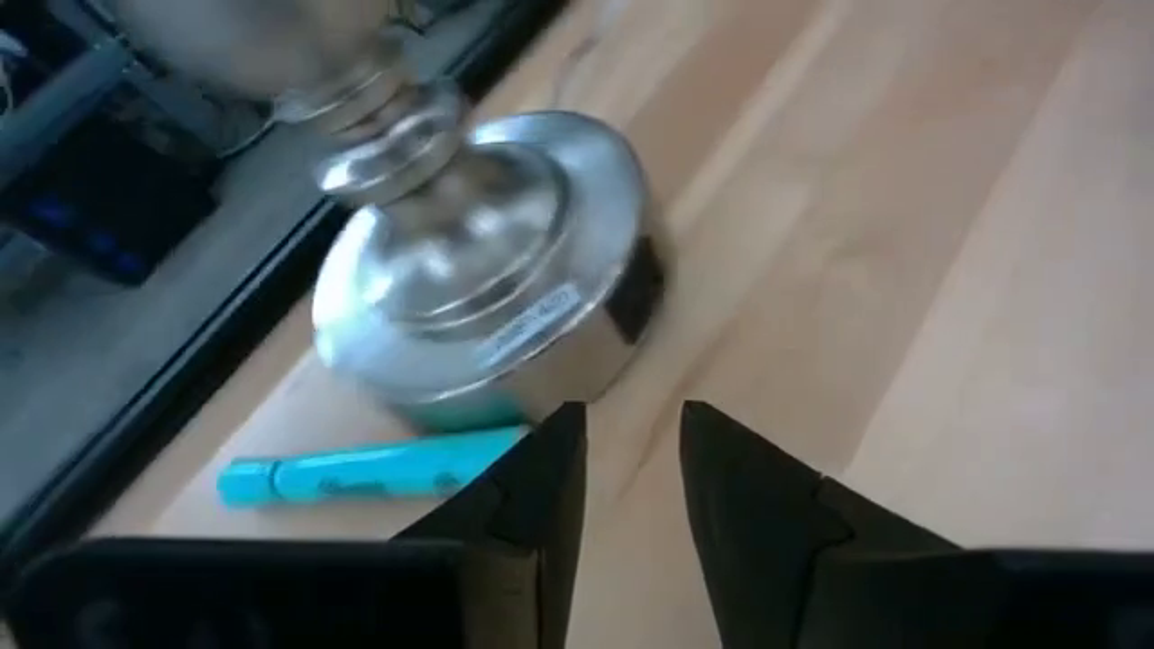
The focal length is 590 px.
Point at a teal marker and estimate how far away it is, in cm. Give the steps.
Pixel: (422, 467)
Endpoints: (371, 445), (377, 497)
Size in the image = sqrt((377 - 371)^2 + (497 - 445)^2) = 52 px
Actual size: about 1.7 cm
Depth = focal length * actual size / size in the image = 590 * 1.7 / 52 = 19.3 cm
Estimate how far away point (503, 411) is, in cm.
17.4
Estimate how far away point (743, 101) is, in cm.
23.4
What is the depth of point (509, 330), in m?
0.169
